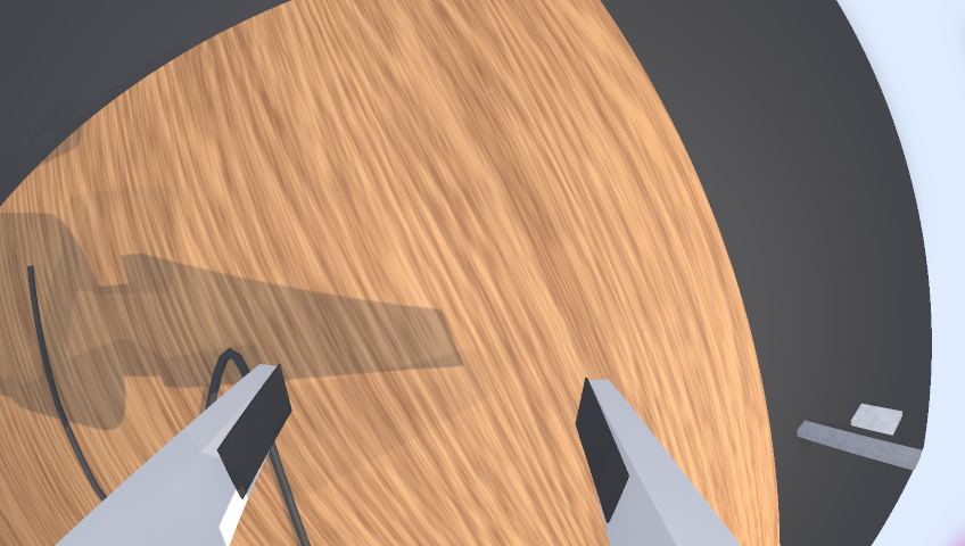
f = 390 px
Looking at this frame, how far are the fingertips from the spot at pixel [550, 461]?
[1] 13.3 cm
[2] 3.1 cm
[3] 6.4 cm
3
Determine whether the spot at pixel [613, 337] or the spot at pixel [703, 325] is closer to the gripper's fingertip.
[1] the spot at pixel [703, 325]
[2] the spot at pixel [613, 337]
2
